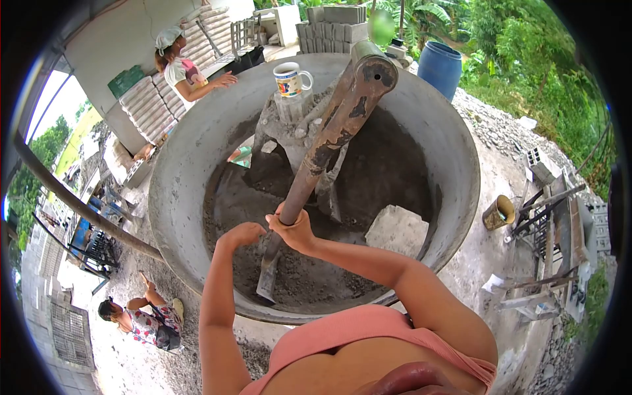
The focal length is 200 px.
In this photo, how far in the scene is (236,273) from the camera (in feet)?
3.02

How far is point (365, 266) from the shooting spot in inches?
15.93

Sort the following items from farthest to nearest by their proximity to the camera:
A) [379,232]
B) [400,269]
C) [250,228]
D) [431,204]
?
[379,232] → [431,204] → [250,228] → [400,269]

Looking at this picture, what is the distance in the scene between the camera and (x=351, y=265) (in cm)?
41.2

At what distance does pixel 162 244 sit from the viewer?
51.7cm

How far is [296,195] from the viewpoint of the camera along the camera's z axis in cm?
31.9

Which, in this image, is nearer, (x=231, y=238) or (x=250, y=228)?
(x=231, y=238)

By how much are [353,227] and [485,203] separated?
1.58 m

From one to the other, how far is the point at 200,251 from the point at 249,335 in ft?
2.68

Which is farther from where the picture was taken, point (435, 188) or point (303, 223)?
point (435, 188)

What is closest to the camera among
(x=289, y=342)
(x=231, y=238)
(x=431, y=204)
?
(x=289, y=342)

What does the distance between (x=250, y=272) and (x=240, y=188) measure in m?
0.50

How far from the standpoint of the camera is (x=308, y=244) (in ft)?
1.39

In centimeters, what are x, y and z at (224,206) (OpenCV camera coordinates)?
(-52.2, -1.2, 109.4)

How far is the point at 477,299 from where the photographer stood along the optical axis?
1.11 m

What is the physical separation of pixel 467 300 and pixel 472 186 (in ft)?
4.01

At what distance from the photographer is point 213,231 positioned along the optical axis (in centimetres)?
104.2

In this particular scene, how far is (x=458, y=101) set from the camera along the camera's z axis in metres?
2.17

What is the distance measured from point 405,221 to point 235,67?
2.27m

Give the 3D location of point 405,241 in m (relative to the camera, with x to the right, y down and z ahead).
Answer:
(0.689, 0.247, 1.427)

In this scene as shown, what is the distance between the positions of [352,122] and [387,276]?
1.093 feet

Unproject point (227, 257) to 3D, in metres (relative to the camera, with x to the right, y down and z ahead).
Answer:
(-0.200, 0.110, 0.423)

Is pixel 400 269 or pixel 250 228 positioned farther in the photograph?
pixel 250 228
